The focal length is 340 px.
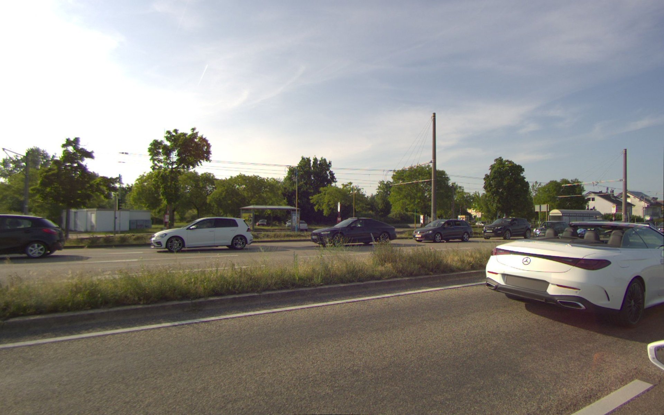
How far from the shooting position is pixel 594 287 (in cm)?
418

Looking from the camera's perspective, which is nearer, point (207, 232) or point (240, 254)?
point (240, 254)

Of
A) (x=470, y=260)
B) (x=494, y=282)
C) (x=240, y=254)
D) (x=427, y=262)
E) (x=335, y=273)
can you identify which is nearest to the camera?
(x=494, y=282)

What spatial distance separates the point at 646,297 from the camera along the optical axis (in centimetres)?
509

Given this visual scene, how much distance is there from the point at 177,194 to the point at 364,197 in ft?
113

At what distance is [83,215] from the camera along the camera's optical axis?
43.1 metres

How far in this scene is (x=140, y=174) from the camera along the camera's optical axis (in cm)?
5132

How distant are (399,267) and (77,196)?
23.3 m

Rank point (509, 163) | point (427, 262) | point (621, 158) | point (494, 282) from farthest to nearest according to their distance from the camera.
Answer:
1. point (621, 158)
2. point (509, 163)
3. point (427, 262)
4. point (494, 282)

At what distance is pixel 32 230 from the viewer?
37.6 ft

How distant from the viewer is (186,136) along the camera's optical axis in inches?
775

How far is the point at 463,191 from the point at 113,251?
55.1 m

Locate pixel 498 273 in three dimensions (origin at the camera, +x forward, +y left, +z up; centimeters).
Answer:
(413, -199, -74)

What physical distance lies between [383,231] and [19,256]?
49.8ft

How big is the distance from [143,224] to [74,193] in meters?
29.4

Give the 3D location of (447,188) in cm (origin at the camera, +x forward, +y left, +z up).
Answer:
(5285, -1753, 324)

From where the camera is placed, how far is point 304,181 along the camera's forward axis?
256 feet

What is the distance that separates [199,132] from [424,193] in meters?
39.2

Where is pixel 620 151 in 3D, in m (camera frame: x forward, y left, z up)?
(48.39, -40.60, 7.93)

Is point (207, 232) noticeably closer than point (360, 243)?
Yes

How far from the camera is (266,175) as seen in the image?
48.3m

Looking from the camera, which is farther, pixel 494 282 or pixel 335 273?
pixel 335 273

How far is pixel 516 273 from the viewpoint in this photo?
4011 millimetres
